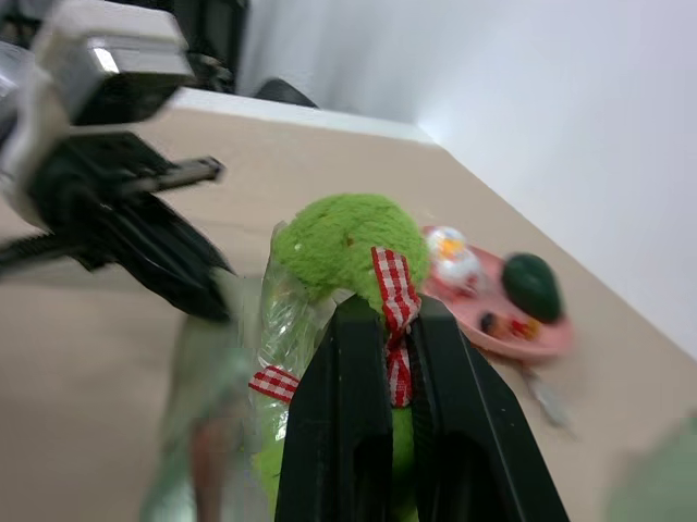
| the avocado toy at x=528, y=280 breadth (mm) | 56 |
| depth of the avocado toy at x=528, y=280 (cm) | 46.2 |
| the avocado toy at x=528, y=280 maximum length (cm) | 8.4 |
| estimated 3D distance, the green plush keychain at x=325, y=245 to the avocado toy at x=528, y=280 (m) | 0.413 |
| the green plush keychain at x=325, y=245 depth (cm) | 10.6 |
